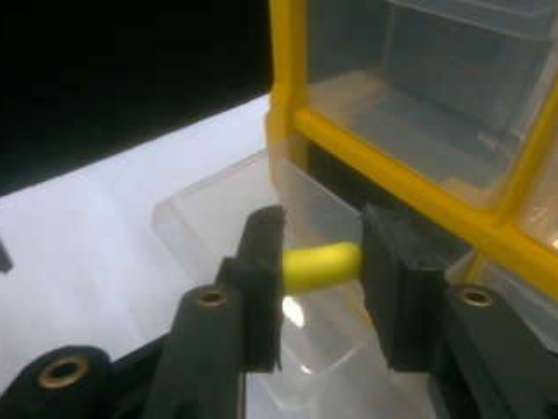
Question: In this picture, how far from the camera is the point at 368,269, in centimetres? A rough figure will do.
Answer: Approximately 9 centimetres

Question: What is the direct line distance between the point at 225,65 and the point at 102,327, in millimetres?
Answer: Approximately 319 millimetres

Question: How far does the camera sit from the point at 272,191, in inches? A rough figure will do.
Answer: Approximately 9 inches

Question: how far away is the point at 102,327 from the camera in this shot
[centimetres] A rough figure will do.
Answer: Approximately 26 centimetres

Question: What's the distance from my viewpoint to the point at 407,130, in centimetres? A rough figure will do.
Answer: Approximately 16 centimetres

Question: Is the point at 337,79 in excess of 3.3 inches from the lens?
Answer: Yes

